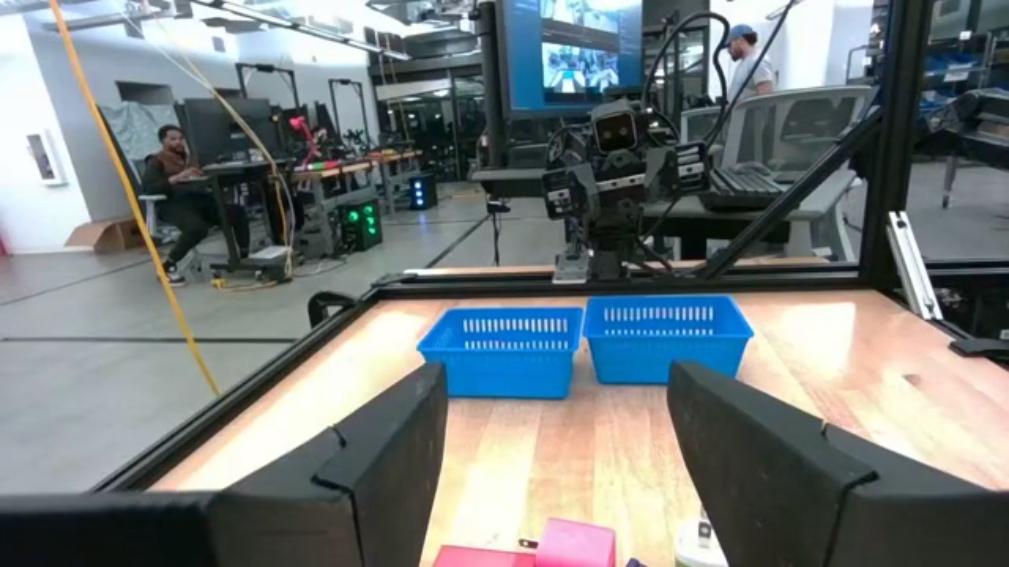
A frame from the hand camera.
(1) Assess: is the blue slatted plastic tray at pixel (x=489, y=356) narrow enough for a finger spread of 0.31 m?
Solution: yes
(2) To get the blue slatted plastic tray at pixel (x=489, y=356) onto the red charger block at pixel (x=576, y=544), is the required image direction down or up?
Solution: down
(3) Would you say the red charger block at pixel (x=576, y=544) is closer to the viewer than the blue slatted plastic tray at pixel (x=489, y=356), or farther from the viewer?
Solution: closer
